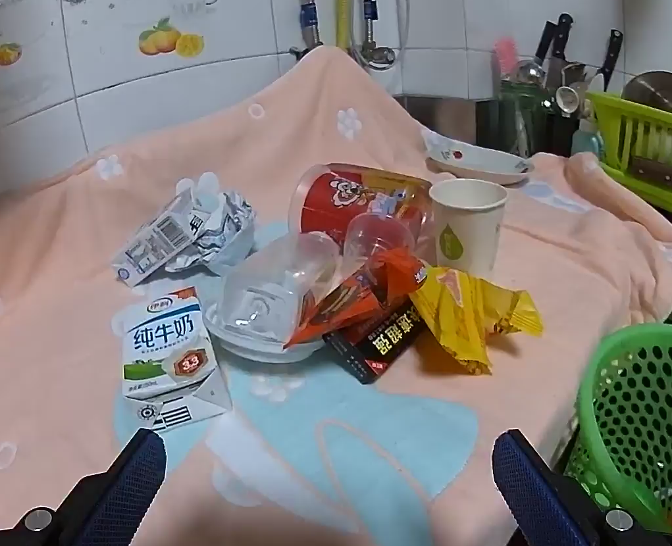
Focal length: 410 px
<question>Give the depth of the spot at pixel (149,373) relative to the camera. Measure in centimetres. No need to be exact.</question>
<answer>~23 centimetres.</answer>
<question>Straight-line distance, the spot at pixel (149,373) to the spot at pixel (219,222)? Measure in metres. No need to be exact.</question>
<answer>~0.21 metres.</answer>
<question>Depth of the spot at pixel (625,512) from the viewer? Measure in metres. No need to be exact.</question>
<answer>~0.06 metres.</answer>
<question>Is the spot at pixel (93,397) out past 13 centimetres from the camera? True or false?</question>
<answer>True.</answer>
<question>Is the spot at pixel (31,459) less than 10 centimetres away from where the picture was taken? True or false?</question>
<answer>False.</answer>
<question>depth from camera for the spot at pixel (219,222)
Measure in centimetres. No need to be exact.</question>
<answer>~41 centimetres.</answer>
